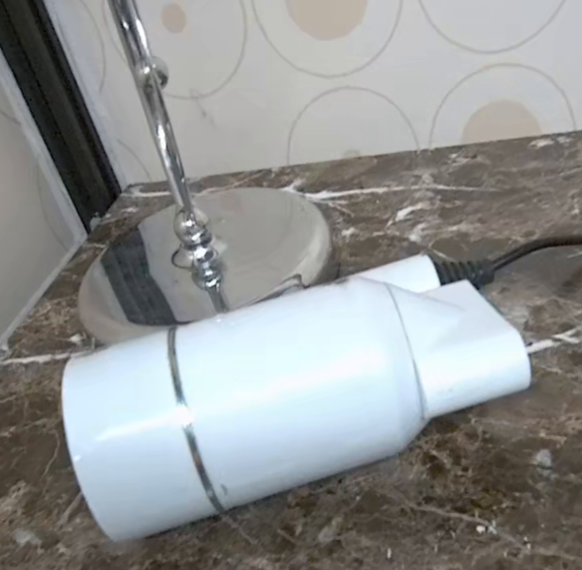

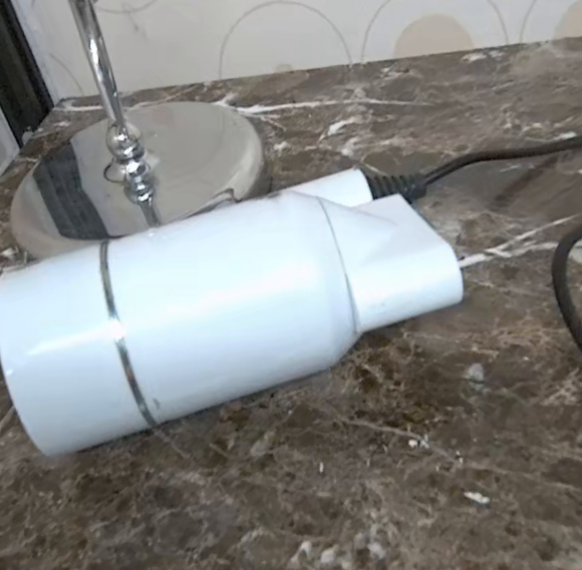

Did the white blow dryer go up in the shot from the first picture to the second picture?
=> yes
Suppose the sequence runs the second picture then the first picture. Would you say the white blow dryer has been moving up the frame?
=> no
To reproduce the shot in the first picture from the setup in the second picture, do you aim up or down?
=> up
